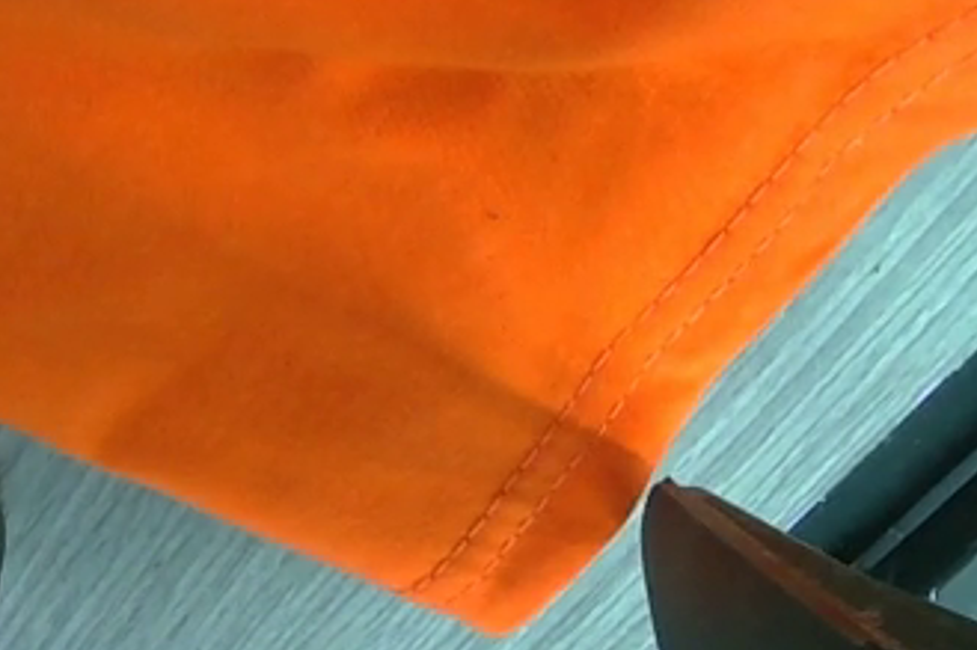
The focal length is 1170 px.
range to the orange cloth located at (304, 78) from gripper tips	54 mm
